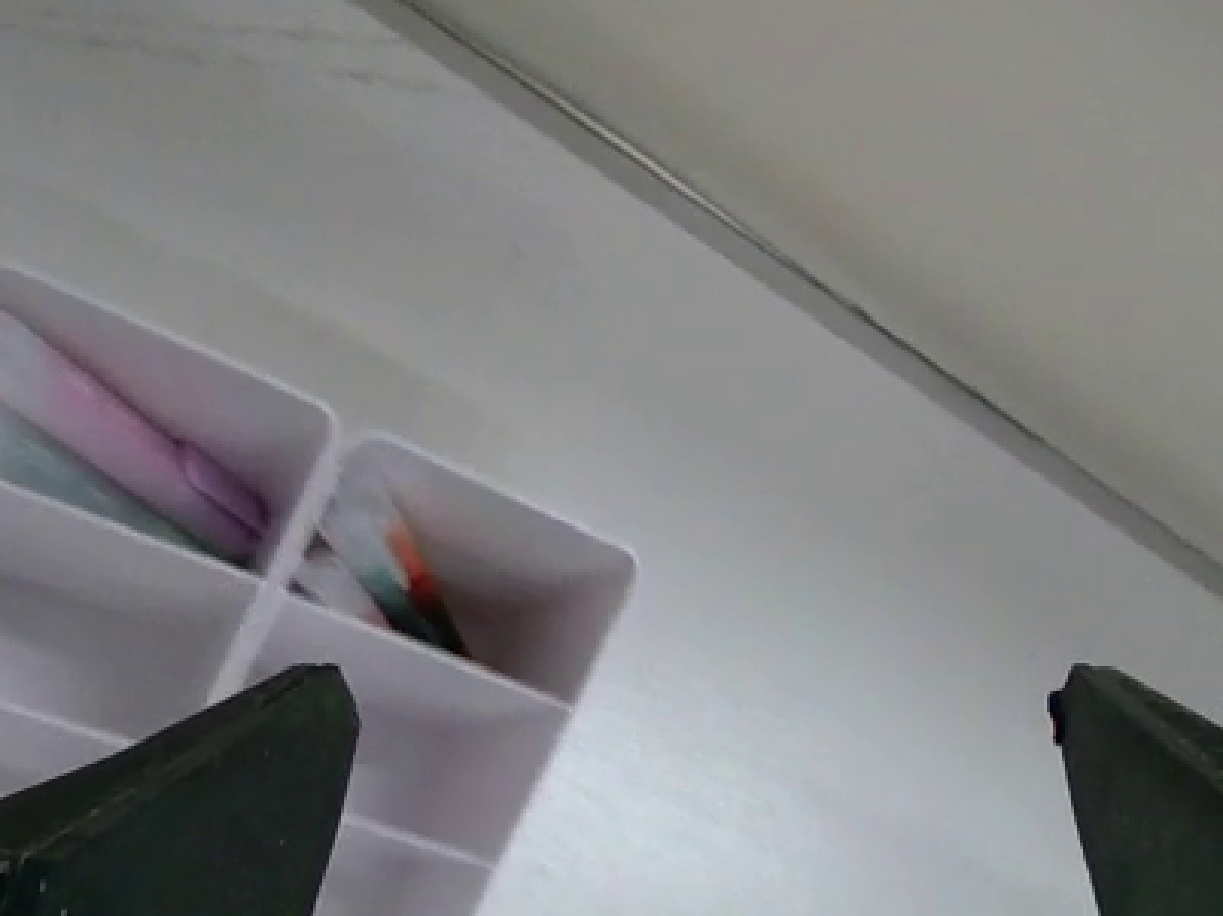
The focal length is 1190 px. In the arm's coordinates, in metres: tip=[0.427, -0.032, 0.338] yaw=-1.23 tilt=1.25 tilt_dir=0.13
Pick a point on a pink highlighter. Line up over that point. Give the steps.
Pink highlighter: pixel (7, 360)
Going straight down, the gripper lands at: (255, 843)
Offset right in the picture ≈ -0.092 m
Offset up in the picture ≈ 0.111 m
Picture right, in the arm's axes = (cos(yaw), sin(yaw)) = (cos(-1.23), sin(-1.23)) = (0.334, -0.942)
Picture up, in the arm's axes = (-sin(yaw), cos(yaw)) = (0.942, 0.334)
Move = offset right × picture right + offset up × picture up = -0.092 × (0.334, -0.942) + 0.111 × (0.942, 0.334) = (0.074, 0.124) m
Target = tip + move = (0.427, -0.032) + (0.074, 0.124) = (0.501, 0.092) m
Distance to move = √(0.074² + 0.124²) = 0.144 m
Lined up already (within 0.02 m)? 0.144 ≥ 0.02, so no
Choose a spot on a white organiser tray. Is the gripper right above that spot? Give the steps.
White organiser tray: pixel (1, 637)
Going straight down, the gripper lands at: (255, 843)
Offset right in the picture ≈ -0.087 m
Offset up in the picture ≈ 0.063 m
Picture right, in the arm's axes = (cos(yaw), sin(yaw)) = (cos(-1.23), sin(-1.23)) = (0.334, -0.942)
Picture up, in the arm's axes = (-sin(yaw), cos(yaw)) = (0.942, 0.334)
Move = offset right × picture right + offset up × picture up = -0.087 × (0.334, -0.942) + 0.063 × (0.942, 0.334) = (0.030, 0.103) m
Target = tip + move = (0.427, -0.032) + (0.030, 0.103) = (0.457, 0.071) m
Distance to move = √(0.030² + 0.103²) = 0.107 m
Lined up (within 0.02 m)? 0.107 ≥ 0.02, so no
